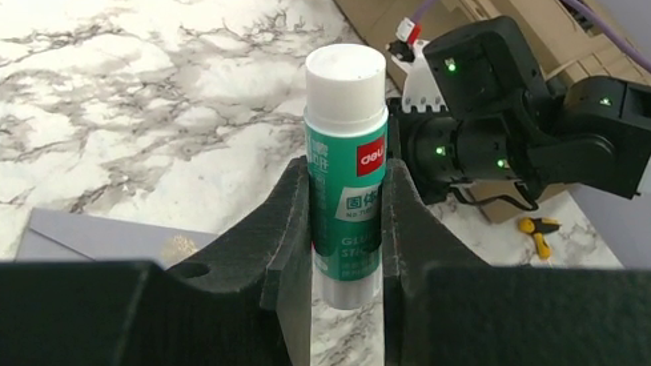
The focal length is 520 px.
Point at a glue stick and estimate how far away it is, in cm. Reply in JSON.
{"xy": [346, 113], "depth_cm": 11.3}
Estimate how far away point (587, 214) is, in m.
0.807
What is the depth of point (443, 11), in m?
0.615
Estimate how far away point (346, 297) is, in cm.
13.9
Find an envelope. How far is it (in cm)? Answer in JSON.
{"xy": [56, 236], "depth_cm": 38.4}
